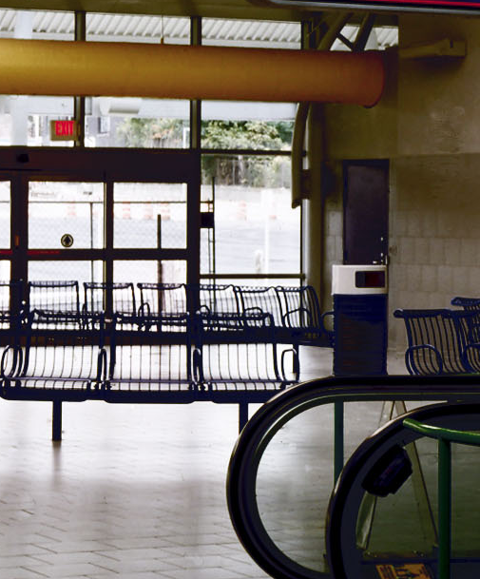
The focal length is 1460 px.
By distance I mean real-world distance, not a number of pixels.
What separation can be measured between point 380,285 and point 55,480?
5.47 meters

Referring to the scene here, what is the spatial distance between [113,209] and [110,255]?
22.5 inches

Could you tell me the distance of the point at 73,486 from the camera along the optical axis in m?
8.59

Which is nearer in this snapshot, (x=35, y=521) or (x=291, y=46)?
(x=35, y=521)

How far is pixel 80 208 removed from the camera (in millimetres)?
18141

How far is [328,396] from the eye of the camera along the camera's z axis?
19.0 ft

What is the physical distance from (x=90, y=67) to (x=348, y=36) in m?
5.31

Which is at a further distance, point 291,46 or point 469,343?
point 291,46

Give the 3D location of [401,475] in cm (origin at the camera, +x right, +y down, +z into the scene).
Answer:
(58, 67, 543)

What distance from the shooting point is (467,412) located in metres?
4.84

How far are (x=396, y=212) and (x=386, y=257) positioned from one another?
1.08 m

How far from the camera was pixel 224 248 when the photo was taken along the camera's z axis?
18.9 meters

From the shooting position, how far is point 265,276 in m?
18.9

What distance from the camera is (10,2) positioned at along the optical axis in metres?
17.7

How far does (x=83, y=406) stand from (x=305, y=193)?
6947 millimetres

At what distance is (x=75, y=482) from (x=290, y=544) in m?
2.15

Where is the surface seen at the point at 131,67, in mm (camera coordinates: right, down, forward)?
(-1089, -2246, 14632)

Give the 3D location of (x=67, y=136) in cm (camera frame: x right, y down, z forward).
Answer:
(-216, -191, 1813)

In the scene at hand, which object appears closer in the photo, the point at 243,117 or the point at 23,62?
the point at 23,62

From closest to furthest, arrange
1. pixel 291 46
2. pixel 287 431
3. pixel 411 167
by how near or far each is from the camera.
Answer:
pixel 287 431, pixel 411 167, pixel 291 46

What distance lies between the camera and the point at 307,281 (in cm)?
1907

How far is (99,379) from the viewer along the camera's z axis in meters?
10.1

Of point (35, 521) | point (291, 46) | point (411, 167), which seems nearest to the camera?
point (35, 521)
